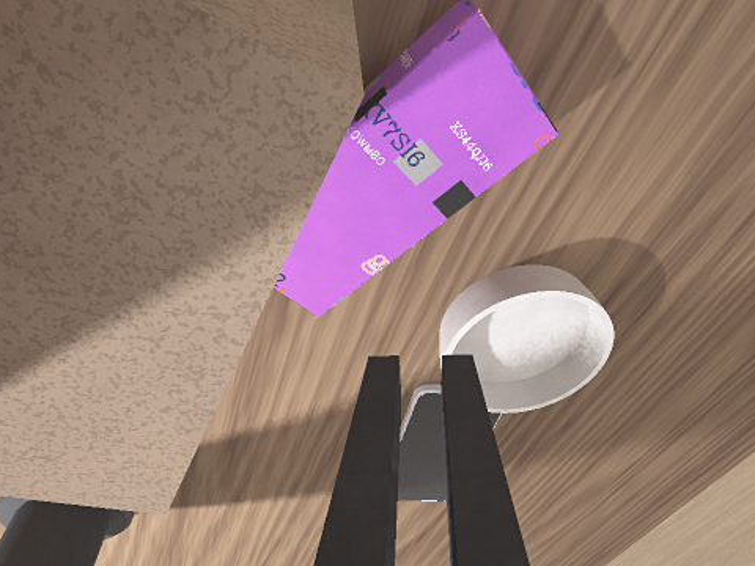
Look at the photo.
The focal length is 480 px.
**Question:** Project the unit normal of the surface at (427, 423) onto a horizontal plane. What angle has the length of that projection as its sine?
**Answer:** 0°

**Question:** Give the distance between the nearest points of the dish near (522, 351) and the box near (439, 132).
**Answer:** 2.4 inches

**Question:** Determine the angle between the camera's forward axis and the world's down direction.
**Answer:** 38°

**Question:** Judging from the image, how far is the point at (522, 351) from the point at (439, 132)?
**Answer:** 7.1 inches

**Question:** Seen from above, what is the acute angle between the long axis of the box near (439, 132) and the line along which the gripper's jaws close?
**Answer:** 38°

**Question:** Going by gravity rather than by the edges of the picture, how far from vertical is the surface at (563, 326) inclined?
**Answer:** 90°

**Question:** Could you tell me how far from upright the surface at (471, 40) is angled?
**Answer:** 90°

